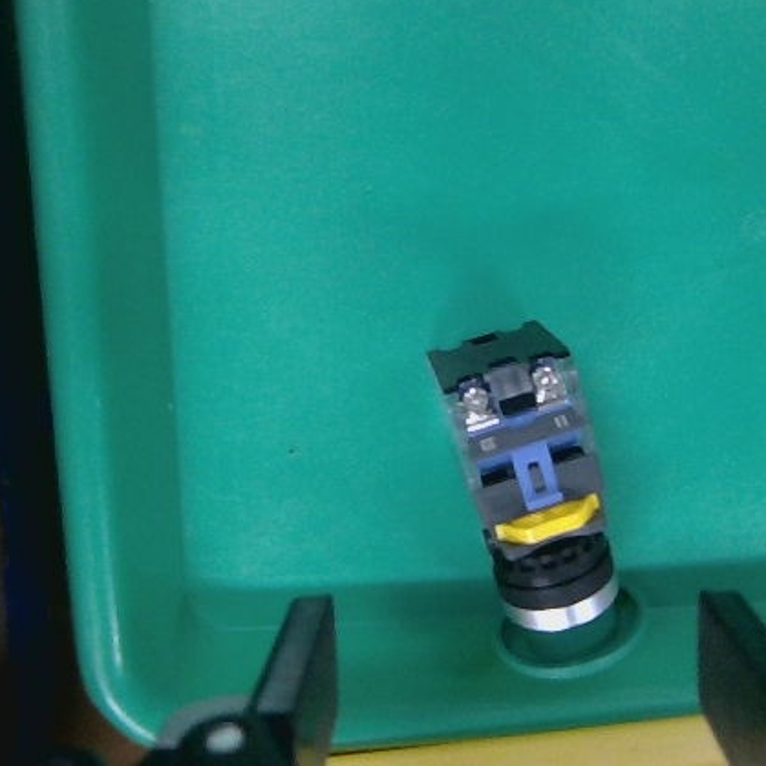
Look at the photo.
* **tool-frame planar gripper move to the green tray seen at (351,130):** left by 3.5 centimeters, up by 9.9 centimeters
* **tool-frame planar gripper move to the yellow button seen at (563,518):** right by 1.4 centimeters, up by 1.1 centimeters
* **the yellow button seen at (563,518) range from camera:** 19.3 centimeters
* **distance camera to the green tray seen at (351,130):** 20.1 centimeters
